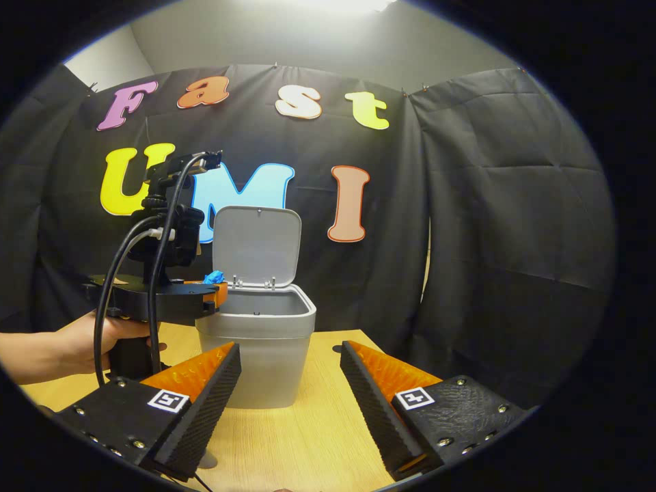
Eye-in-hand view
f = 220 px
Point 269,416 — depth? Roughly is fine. 30 cm.
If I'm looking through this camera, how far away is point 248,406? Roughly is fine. 31 cm.
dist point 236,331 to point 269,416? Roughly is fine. 25 cm.
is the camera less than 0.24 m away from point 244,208 Nope.
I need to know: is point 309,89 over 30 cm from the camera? Yep.
